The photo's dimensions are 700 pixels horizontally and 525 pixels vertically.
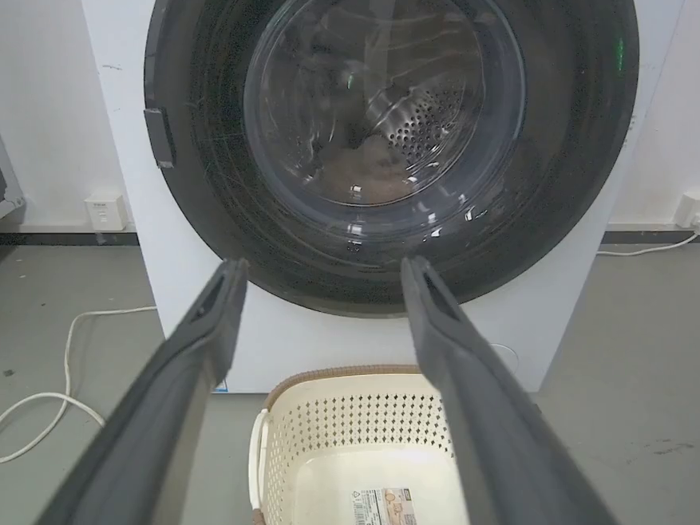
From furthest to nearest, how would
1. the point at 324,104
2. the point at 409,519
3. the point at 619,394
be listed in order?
the point at 619,394
the point at 409,519
the point at 324,104

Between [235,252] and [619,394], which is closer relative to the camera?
[235,252]

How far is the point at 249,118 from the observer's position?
17.19 inches

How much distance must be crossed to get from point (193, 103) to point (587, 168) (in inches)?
16.60

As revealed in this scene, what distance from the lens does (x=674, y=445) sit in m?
0.646

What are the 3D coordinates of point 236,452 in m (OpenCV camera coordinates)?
(-0.176, 0.296, 0.608)

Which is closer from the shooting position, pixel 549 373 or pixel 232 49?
pixel 232 49

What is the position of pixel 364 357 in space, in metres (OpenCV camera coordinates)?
(0.022, 0.149, 0.624)

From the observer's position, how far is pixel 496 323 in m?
0.599

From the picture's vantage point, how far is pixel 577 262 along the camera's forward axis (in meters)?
0.542

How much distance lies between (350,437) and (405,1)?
0.581 meters

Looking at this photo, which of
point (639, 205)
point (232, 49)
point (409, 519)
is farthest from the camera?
point (639, 205)

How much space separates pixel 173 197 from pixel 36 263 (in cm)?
92.4

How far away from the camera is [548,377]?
76.1 centimetres

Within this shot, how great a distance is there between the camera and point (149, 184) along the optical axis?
1.484ft

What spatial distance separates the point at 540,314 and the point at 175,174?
21.04 inches

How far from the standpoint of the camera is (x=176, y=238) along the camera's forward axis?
49.6 centimetres

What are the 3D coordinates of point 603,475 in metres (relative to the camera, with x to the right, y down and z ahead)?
(0.379, 0.320, 0.601)

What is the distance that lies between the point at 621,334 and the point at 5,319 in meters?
1.381

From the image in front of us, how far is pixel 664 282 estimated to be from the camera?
40.19 inches

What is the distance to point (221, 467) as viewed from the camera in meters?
0.589

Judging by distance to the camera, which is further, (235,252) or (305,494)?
(305,494)

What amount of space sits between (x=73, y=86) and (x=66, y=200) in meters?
0.332
